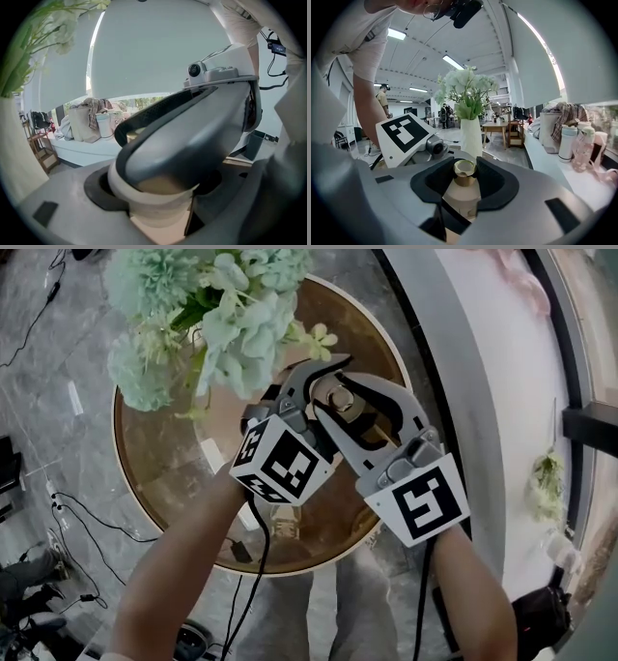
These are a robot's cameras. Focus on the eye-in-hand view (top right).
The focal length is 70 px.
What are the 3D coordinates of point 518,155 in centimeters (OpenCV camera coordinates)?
(80.9, 51.2, 91.3)

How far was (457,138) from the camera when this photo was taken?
2365 millimetres

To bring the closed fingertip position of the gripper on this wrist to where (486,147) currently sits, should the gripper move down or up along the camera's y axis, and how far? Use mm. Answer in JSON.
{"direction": "down", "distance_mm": 447}

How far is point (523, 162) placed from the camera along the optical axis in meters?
0.723

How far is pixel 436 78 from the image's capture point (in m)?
3.373

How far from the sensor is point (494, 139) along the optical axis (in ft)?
5.804

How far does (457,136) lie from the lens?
2.506 metres

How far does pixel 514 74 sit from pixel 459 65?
182.6cm

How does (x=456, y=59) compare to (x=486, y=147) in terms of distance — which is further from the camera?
(x=456, y=59)

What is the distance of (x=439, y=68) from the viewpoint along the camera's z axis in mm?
2607

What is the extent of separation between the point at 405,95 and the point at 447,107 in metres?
3.797

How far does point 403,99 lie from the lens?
16.023 ft

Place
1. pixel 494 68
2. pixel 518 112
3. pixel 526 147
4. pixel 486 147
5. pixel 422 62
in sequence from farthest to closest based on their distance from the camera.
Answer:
pixel 494 68, pixel 422 62, pixel 486 147, pixel 518 112, pixel 526 147

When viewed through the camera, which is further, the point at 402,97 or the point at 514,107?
the point at 402,97

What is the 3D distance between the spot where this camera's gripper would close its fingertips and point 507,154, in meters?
1.200

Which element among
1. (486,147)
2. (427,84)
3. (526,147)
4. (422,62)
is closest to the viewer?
(526,147)

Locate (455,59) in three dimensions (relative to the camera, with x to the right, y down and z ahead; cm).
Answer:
(-35.9, -234.0, 220.2)

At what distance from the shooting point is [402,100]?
4.874 metres

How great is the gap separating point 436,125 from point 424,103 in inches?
98.26

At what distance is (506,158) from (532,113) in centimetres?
126.7

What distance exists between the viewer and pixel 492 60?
7.567ft

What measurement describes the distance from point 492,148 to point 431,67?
11.764 ft

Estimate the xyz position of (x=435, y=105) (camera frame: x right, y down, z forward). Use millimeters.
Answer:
(-2249, -1199, 5103)

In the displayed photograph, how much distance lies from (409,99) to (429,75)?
3.613 m

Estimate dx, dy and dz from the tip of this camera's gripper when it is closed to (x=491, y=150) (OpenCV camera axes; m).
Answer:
(0.460, 0.456, 1.076)

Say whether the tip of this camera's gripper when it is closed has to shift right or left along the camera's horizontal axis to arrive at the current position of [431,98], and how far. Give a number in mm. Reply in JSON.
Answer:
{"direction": "left", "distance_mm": 2551}

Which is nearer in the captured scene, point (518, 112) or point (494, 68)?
point (518, 112)
